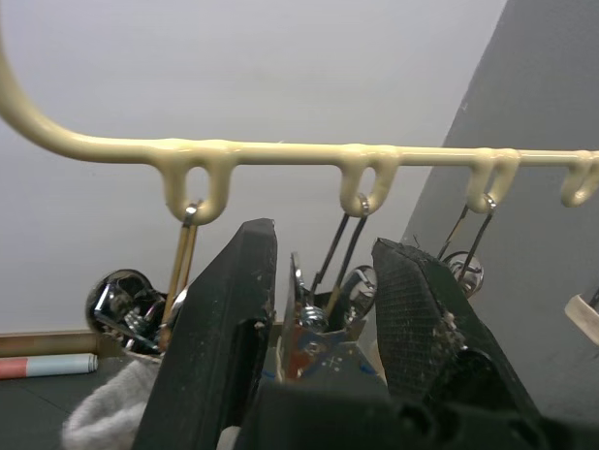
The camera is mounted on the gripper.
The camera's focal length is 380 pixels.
* **farther item, point 276,22 vs point 206,276:** point 276,22
* **range to point 246,324 (centimeters):** 6.5
* **point 462,106 distance from point 246,324 (centimeters):** 93.6
* **point 415,335 depth (from camera) (centimeters):** 7.4
* **nearest pick (point 231,246, point 462,106):** point 231,246
